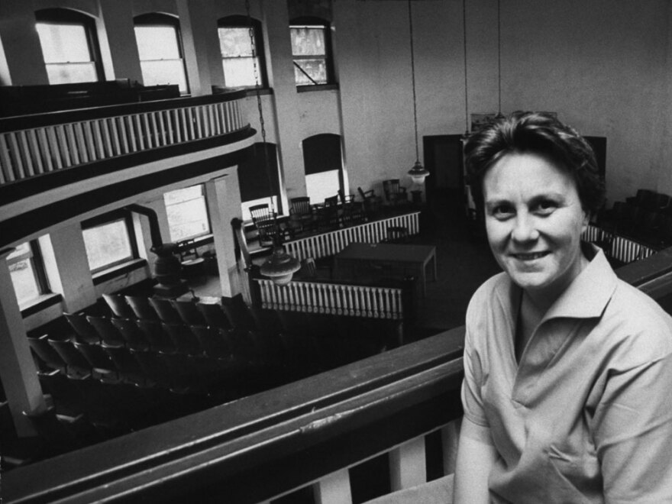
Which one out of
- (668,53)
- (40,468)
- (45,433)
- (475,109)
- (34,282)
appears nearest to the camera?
(40,468)

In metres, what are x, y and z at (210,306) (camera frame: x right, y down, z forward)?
(-2.02, 0.88, 9.04)

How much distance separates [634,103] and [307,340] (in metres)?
11.3

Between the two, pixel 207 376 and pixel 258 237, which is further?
pixel 258 237

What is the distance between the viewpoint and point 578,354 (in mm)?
1081

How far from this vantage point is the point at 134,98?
33.4ft

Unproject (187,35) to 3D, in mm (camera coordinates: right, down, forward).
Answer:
(-2932, -4273, 11094)

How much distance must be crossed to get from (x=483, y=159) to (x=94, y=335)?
9149 mm

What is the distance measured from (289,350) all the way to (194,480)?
6.59m

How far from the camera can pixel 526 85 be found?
52.7ft

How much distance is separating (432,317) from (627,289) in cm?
956

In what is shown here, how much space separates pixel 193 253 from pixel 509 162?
44.3ft

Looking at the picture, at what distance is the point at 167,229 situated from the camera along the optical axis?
44.1 ft

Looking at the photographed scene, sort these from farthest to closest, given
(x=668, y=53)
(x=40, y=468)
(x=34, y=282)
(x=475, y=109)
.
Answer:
(x=475, y=109)
(x=668, y=53)
(x=34, y=282)
(x=40, y=468)

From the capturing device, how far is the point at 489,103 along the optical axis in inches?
661

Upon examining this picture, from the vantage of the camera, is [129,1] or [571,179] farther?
[129,1]

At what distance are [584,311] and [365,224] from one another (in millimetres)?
13118

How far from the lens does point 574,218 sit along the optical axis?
1154mm

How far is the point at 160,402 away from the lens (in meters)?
6.98

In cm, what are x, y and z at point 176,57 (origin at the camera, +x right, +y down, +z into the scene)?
(-387, -473, 1366)

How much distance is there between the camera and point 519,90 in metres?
16.3

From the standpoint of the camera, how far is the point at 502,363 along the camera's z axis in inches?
49.2
